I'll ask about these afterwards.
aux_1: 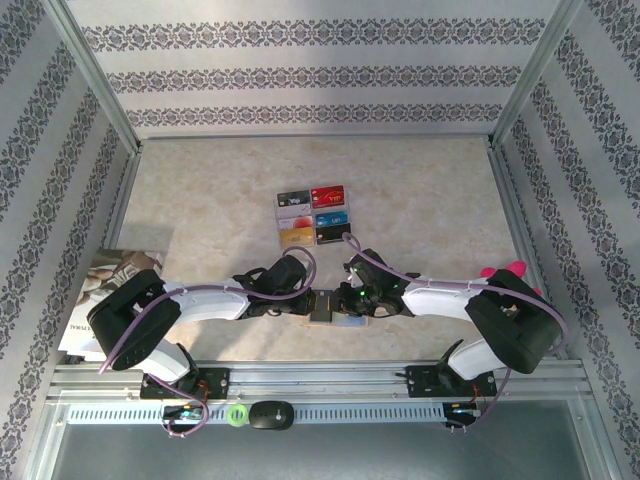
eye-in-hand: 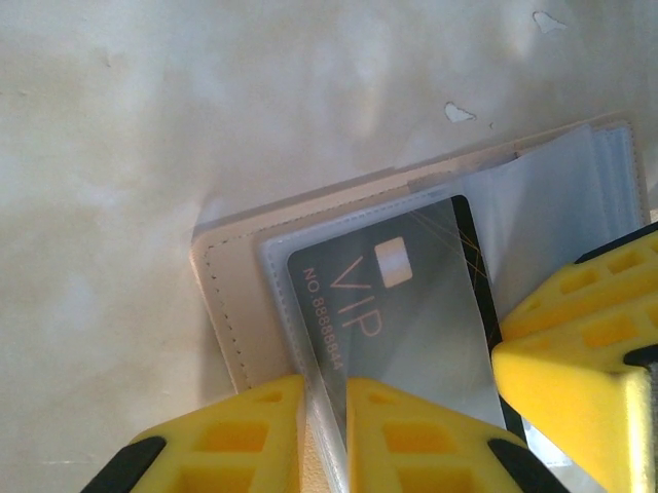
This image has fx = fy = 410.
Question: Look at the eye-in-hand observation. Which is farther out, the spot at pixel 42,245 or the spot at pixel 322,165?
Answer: spot at pixel 322,165

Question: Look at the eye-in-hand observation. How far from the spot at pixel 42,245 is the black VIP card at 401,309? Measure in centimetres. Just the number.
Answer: 8.0

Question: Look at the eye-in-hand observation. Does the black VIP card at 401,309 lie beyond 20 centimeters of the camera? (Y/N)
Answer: N

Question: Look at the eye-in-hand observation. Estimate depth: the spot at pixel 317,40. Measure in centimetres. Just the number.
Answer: 9.9

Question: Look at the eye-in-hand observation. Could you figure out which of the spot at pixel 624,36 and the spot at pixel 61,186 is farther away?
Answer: spot at pixel 624,36

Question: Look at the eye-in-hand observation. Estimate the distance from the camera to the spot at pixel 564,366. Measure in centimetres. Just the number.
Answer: 8.7

